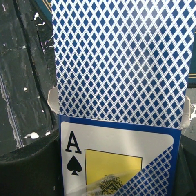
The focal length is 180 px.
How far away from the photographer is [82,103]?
0.088m

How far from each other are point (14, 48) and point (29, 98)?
0.316ft

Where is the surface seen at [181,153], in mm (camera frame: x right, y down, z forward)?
(39, 26, 79)

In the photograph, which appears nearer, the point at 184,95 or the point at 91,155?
the point at 184,95

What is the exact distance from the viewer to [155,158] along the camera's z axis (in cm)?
8.2

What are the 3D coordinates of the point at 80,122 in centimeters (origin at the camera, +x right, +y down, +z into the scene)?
(-0.9, 1.3, 9.1)

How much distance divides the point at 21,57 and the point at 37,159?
0.313m

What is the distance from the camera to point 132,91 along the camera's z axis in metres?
0.079

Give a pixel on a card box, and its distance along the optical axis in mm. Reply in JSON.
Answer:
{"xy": [117, 157], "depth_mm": 88}

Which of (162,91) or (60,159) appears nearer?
(162,91)

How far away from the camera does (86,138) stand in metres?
0.092

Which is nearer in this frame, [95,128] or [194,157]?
[194,157]

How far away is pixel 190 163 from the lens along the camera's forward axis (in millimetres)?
70

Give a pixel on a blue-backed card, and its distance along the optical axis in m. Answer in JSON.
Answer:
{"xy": [124, 61], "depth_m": 0.077}

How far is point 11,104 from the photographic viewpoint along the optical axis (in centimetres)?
35.7

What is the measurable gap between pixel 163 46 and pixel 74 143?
6.5 cm

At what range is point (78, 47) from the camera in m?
0.083

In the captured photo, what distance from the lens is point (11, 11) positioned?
342 mm

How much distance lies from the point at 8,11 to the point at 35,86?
145 millimetres
